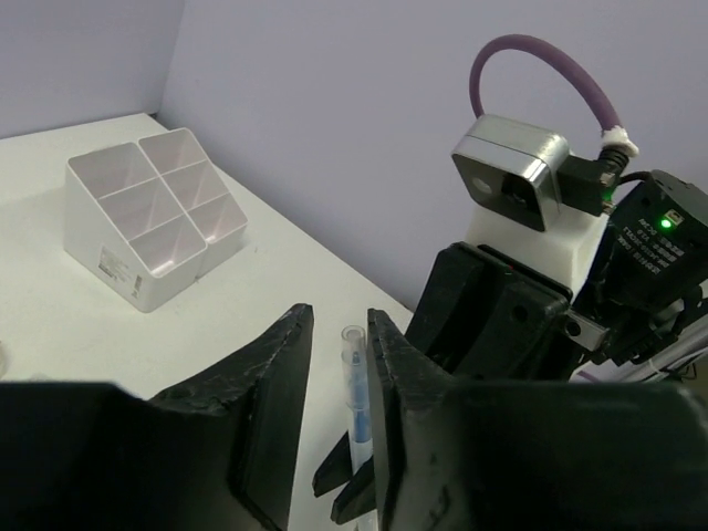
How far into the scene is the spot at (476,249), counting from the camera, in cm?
20.4 cm
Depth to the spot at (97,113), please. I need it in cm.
74.0 cm
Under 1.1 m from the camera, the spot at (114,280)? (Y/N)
Y
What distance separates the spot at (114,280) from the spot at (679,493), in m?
0.582 m
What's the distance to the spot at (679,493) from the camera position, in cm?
2.9 cm
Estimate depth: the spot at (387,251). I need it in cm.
81.1 cm
